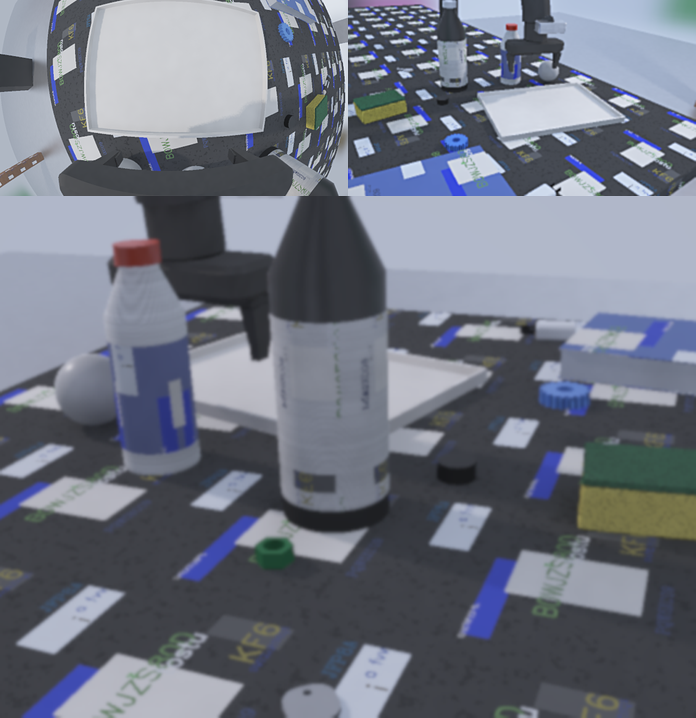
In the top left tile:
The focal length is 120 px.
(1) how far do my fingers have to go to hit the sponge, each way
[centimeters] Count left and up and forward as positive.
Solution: (-30.4, 2.1, 4.3)
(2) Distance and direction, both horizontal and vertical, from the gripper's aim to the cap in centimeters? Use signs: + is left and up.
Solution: (-21.4, 0.7)
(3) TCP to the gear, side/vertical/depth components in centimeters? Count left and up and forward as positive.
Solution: (-20.7, 17.3, 5.7)
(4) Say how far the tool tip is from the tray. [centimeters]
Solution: 10.4
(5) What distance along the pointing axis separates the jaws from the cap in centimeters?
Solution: 4.8
